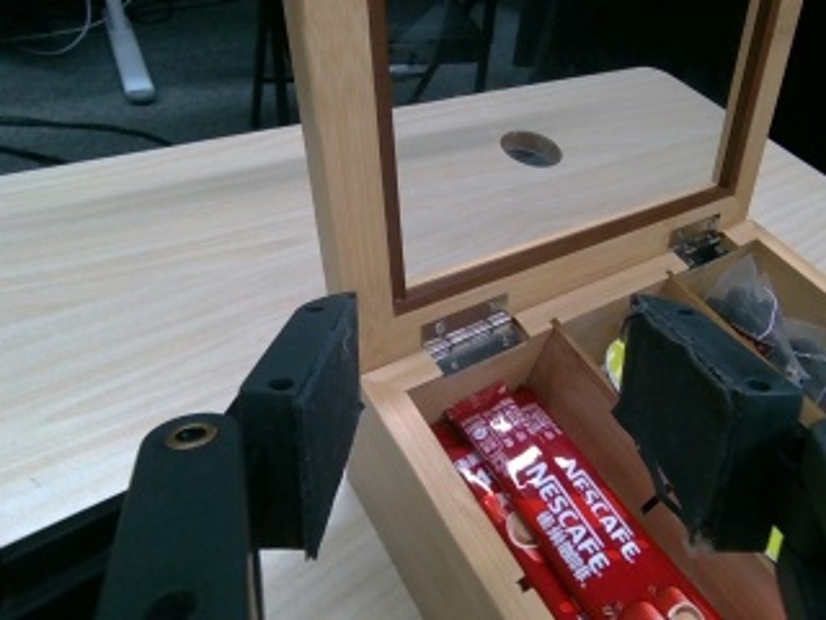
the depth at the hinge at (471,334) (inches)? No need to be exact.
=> 8
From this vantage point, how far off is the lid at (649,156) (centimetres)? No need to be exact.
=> 24
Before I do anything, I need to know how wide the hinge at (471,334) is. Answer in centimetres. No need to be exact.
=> 2
